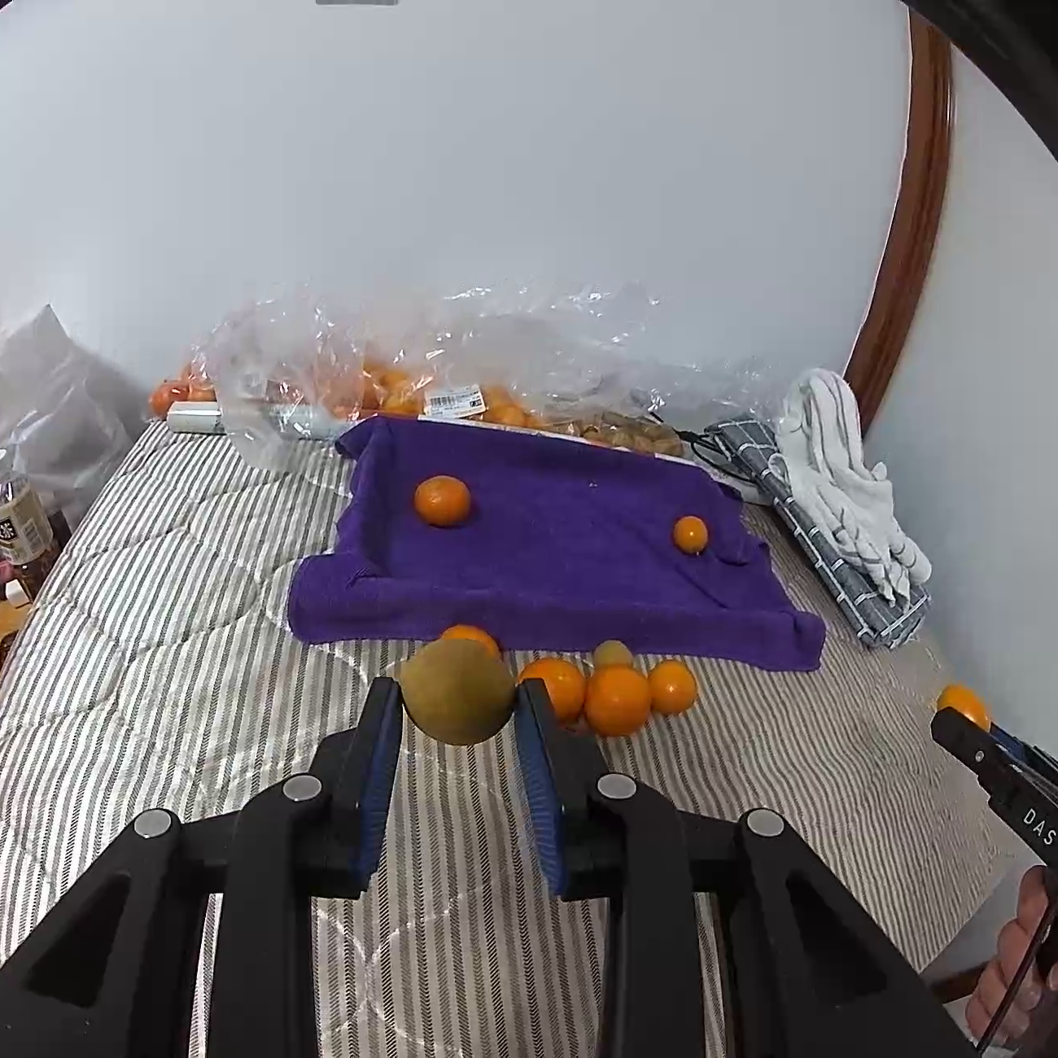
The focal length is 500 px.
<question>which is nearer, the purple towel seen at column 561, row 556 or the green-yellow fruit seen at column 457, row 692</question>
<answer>green-yellow fruit</answer>
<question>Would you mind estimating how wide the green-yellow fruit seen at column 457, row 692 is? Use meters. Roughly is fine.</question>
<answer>0.03</answer>
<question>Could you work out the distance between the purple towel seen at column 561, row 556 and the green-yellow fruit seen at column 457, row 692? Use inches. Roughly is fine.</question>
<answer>11</answer>
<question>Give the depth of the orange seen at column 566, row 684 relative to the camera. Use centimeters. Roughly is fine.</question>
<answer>26</answer>
